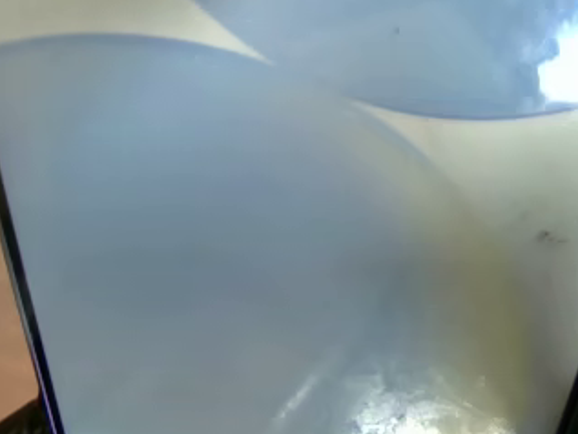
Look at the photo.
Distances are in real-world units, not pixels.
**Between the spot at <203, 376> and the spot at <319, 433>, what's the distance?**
1.9 centimetres

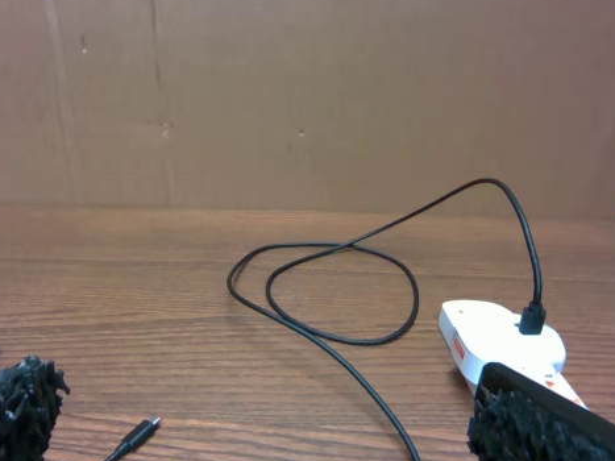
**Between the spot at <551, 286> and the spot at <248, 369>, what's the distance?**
34.6 centimetres

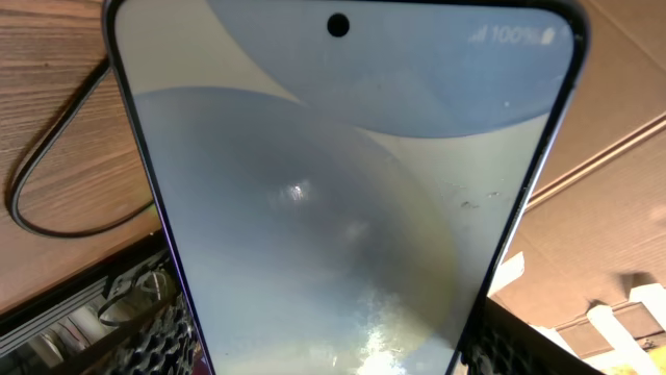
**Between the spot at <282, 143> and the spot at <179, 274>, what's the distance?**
4.4 centimetres

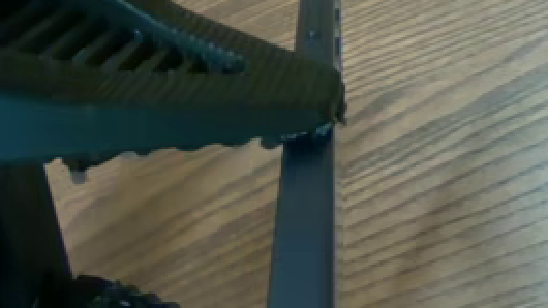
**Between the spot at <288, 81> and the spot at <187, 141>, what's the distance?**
1.9 centimetres

